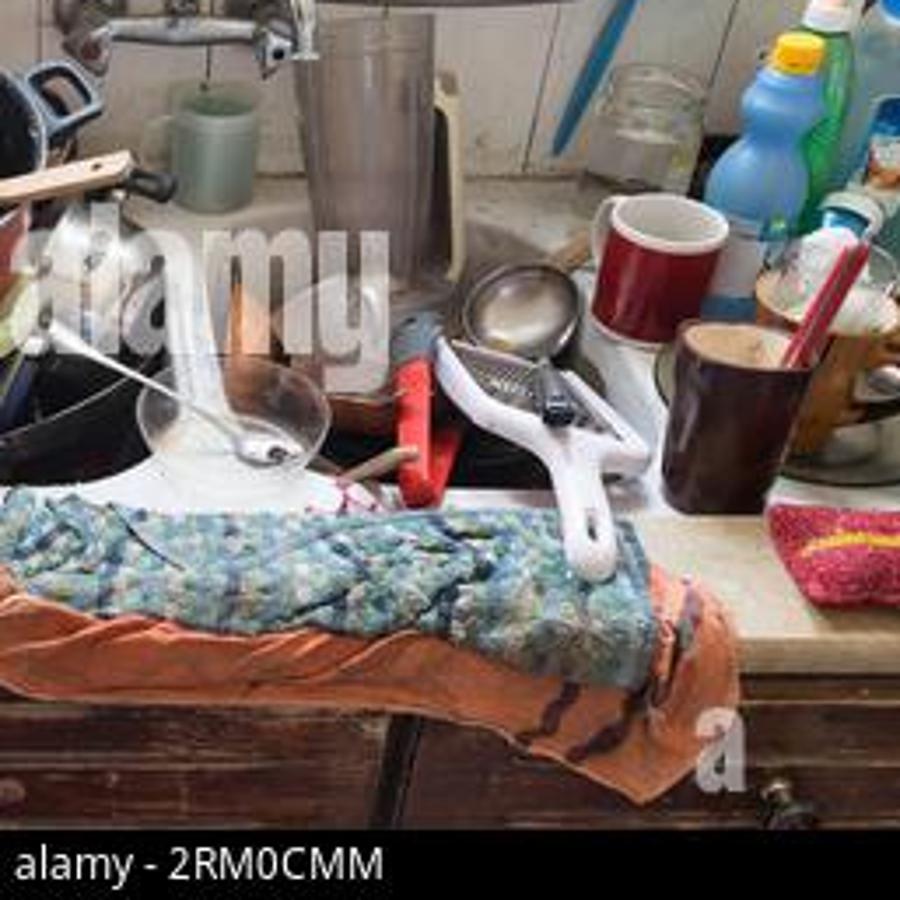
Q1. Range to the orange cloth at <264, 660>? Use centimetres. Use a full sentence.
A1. From the viewpoint of this photo, the orange cloth at <264, 660> is 126.4 centimetres away.

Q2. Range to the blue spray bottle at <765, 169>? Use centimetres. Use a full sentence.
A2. From the viewpoint of this photo, the blue spray bottle at <765, 169> is 153.6 centimetres away.

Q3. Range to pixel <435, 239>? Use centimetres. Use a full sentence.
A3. From the viewpoint of this photo, pixel <435, 239> is 171.9 centimetres away.

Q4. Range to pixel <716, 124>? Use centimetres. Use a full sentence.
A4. From the viewpoint of this photo, pixel <716, 124> is 181.6 centimetres away.

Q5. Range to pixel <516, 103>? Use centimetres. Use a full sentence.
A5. From the viewpoint of this photo, pixel <516, 103> is 179.0 centimetres away.

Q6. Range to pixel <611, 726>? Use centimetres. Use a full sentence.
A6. From the viewpoint of this photo, pixel <611, 726> is 129.3 centimetres away.

